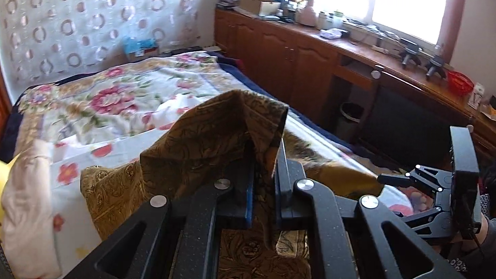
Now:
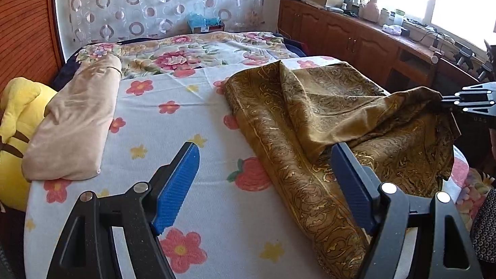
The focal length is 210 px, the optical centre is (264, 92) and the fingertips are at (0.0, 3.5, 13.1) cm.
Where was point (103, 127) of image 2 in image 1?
[48, 228]
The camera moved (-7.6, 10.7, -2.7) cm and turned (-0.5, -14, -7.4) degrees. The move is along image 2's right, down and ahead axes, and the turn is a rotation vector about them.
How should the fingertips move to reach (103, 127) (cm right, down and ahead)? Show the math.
In image 1: (48, 228)
Lens distortion: too large to triangulate
Depth by eye ≈ 21.4 cm
Right of the camera ≈ -21.3 cm
Down from the camera ≈ 4.5 cm
From the fingertips = (right, down, depth) − fingertips = (-21.3, 4.5, 21.4) − (0.0, 3.5, 13.1) = (-21.3, 1.0, 8.3) cm
Would the fingertips close on that exact spot? no
